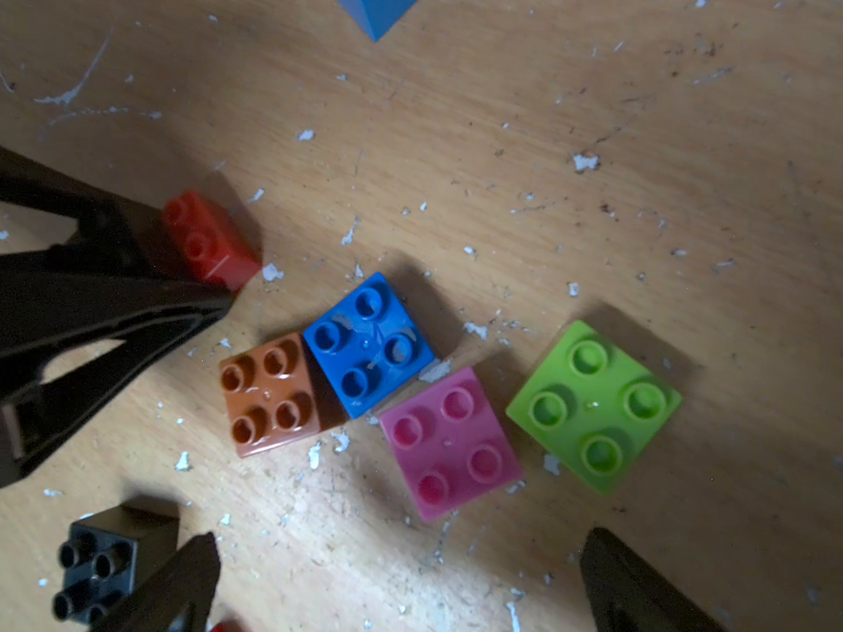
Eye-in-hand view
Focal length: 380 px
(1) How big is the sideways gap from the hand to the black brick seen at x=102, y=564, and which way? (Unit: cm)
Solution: left by 10.1
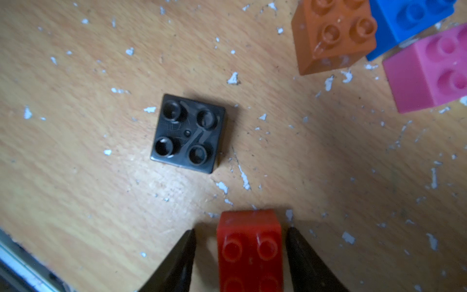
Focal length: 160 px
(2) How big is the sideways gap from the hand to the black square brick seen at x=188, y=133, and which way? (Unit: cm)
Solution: left by 2.3
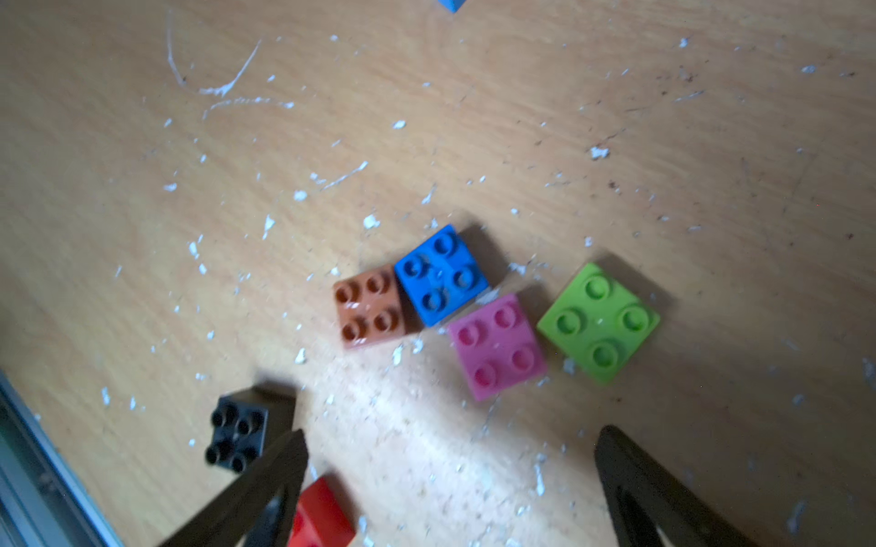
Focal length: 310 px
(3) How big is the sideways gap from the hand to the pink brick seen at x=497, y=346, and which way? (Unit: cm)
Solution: right by 2.1
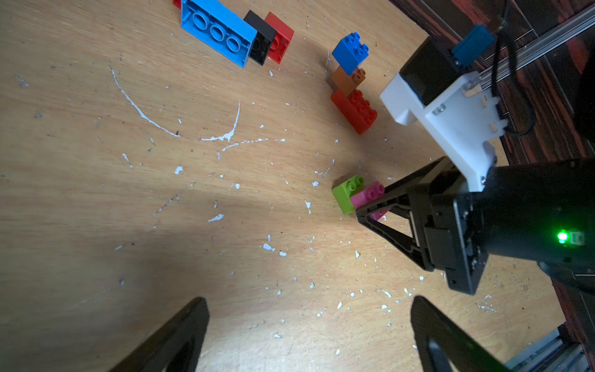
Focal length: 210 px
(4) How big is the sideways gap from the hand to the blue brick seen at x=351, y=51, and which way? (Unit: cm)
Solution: right by 5.3
